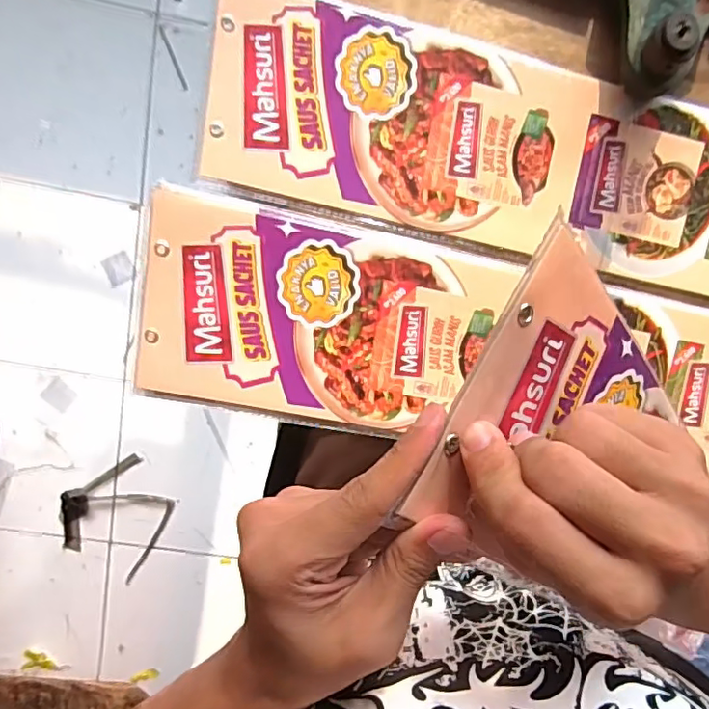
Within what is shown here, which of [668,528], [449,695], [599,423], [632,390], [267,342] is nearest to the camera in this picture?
[668,528]

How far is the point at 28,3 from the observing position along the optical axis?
125.1 centimetres

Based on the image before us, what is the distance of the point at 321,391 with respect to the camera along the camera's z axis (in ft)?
1.385

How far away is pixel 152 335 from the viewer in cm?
42.5

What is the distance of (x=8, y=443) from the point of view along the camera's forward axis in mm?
1242

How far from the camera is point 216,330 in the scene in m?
0.425

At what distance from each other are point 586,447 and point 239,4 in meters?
0.397

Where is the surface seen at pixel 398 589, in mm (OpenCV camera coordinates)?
(17, 89, 206)

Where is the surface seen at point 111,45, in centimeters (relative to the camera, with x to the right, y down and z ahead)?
(-41.0, -52.6, 122.9)

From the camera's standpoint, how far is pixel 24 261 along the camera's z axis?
49.36 inches

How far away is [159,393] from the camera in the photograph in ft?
1.412

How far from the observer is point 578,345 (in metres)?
0.245

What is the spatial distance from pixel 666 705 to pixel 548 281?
18.6 centimetres

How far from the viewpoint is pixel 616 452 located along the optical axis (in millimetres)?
174

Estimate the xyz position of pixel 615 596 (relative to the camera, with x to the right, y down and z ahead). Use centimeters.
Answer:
(8.0, 7.4, 15.6)

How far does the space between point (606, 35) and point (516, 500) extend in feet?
1.328

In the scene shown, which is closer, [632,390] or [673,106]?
[632,390]

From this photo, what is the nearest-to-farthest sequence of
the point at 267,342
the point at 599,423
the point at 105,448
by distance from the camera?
the point at 599,423 → the point at 267,342 → the point at 105,448

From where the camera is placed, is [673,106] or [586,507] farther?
[673,106]

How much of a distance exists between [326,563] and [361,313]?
242 mm

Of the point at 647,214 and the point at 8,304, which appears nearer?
the point at 647,214

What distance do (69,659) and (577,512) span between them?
4.473 feet

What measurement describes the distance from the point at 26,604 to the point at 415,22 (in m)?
1.290
